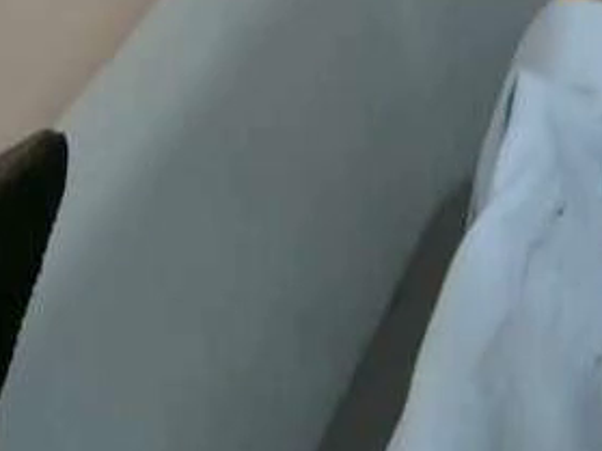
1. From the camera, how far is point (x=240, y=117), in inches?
26.0 inches
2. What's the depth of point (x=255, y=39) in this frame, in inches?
26.4 inches
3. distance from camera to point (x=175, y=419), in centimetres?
63.6 centimetres
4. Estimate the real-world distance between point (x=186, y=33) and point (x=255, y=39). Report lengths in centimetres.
7.2 centimetres
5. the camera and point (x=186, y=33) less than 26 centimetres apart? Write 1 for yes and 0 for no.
0
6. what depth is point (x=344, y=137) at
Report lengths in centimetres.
77.5 centimetres
